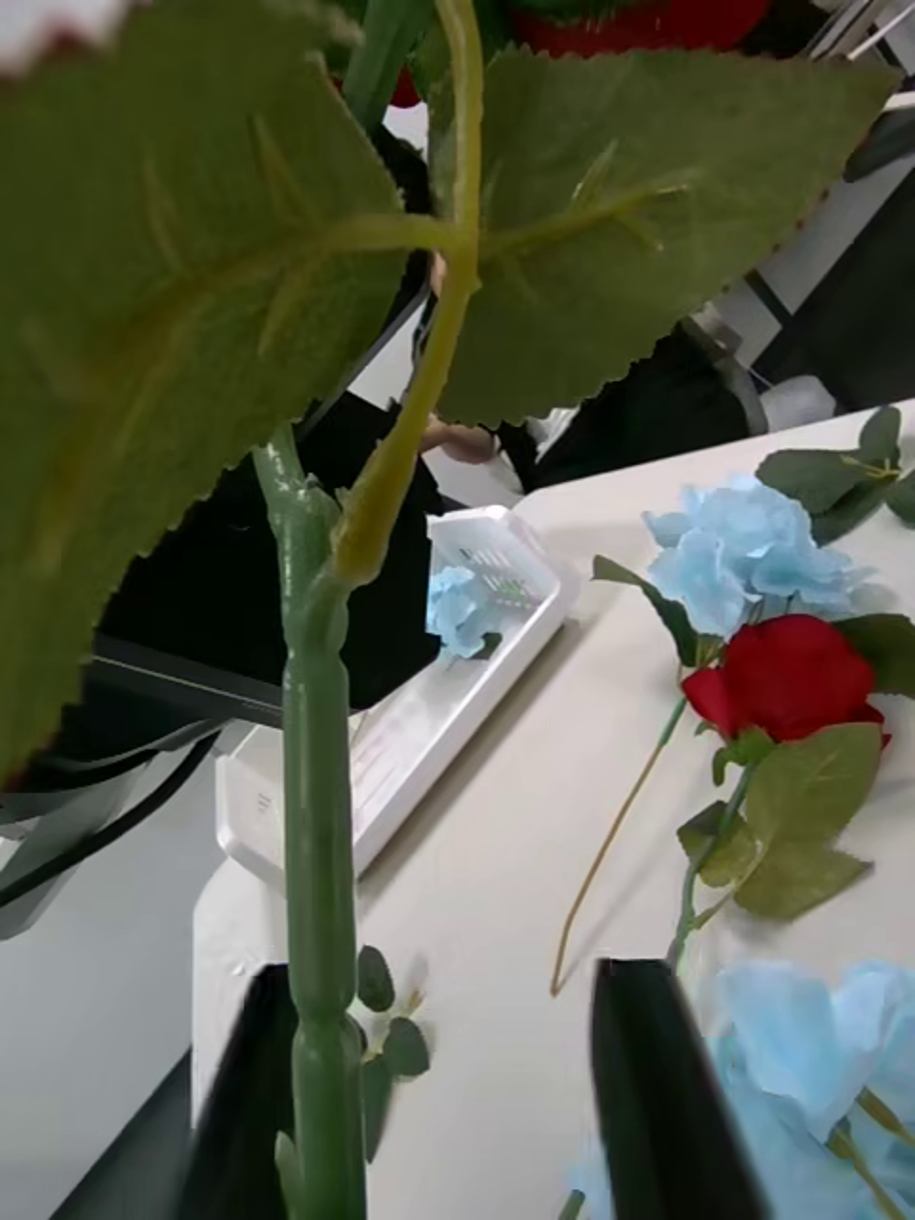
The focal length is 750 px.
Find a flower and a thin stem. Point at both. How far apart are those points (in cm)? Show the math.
Flower: pixel (792, 675), depth ~ 32.6 cm
Thin stem: pixel (687, 908), depth ~ 34.8 cm
Difference in the image plane ~ 11.7 cm
Depth difference = 34.8 - 32.6 = 2.2 cm
Straight-line distance = sqrt(difference in the image plane**2 + depth difference**2) = sqrt(11.7**2 + 2.2**2) = 11.9 cm
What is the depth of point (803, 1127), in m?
0.15
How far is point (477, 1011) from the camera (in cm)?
41.6
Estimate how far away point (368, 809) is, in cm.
70.5
